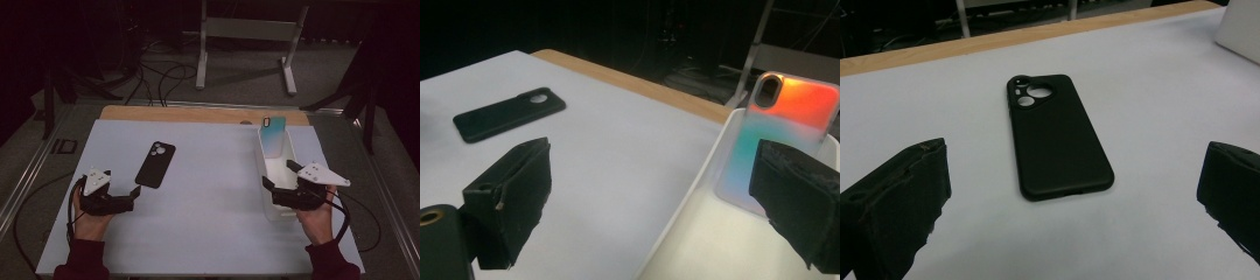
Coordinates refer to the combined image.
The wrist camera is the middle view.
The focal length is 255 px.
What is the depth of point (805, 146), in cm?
25.0
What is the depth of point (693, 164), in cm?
33.9
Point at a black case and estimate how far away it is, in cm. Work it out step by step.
Location: (509, 115)
Opposite edges: (459, 131), (559, 97)
Span in pixels = √((559 - 459)² + (131 - 97)²) = 106 px
Real span ≈ 16.1 cm
Distance from the camera = focal length · real span / span in pixels = 255 · 16.1 / 106 = 38.7 cm
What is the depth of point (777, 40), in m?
1.58
